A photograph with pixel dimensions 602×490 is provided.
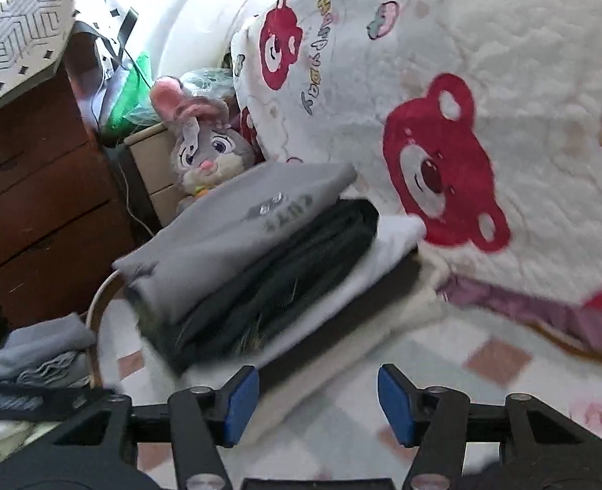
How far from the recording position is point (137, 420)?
3.19 inches

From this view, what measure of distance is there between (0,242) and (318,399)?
2.277ft

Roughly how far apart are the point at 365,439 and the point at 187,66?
118.7 cm

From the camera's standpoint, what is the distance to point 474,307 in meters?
0.48

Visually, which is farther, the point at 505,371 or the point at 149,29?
the point at 149,29

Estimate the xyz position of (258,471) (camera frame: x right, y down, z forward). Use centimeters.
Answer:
(-4.8, 23.8, 34.9)

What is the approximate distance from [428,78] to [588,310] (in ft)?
1.13

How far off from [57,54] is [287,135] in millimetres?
506

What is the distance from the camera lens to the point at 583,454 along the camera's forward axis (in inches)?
1.97

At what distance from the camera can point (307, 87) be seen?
2.293 feet

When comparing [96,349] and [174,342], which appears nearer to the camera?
[174,342]

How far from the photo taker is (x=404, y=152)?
1.766 feet

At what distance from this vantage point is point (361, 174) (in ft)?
2.16

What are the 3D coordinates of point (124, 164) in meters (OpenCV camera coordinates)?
(-0.464, -0.223, 0.914)

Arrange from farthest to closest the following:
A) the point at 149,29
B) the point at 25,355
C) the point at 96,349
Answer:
the point at 149,29 > the point at 96,349 > the point at 25,355

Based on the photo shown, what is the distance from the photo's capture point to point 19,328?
656 mm

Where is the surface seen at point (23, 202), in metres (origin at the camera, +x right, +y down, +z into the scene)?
(-0.554, -0.102, 0.608)

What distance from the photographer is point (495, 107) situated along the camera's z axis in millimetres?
367

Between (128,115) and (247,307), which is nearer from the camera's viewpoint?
(247,307)

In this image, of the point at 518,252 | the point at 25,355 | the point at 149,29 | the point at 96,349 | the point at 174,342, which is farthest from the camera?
the point at 149,29

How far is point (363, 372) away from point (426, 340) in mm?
94

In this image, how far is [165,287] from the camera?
0.33 m

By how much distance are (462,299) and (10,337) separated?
0.81 meters
